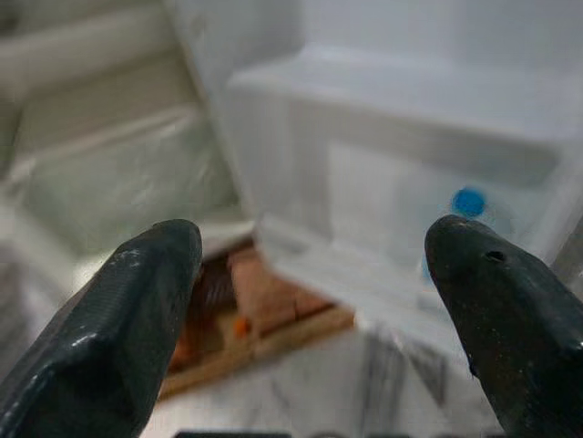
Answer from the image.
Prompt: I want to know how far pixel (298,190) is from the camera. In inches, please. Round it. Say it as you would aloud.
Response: twenty-two inches

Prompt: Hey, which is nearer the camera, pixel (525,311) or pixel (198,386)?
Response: pixel (525,311)

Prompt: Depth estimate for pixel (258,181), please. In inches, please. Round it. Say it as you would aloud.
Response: twenty inches

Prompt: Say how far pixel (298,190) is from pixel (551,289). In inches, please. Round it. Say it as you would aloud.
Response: twenty inches

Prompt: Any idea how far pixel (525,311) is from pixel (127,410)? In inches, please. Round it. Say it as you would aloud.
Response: three inches

